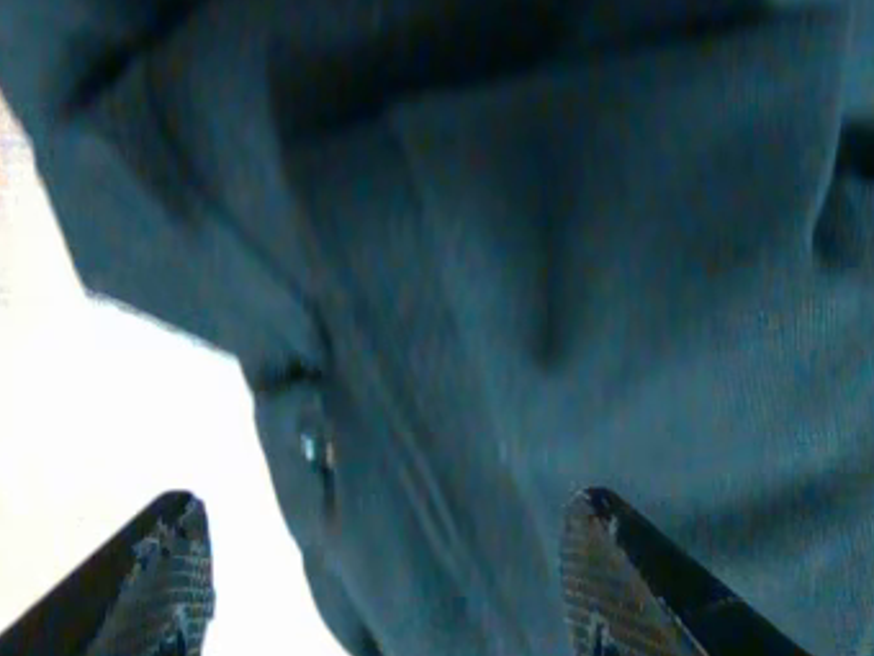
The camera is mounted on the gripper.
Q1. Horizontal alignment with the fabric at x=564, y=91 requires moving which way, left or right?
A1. Right.

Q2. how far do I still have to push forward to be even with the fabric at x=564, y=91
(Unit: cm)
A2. Roughly 3.7 centimeters.

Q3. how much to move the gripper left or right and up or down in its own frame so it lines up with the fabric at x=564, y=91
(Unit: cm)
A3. Right 2.4 centimeters; up 4.1 centimeters.

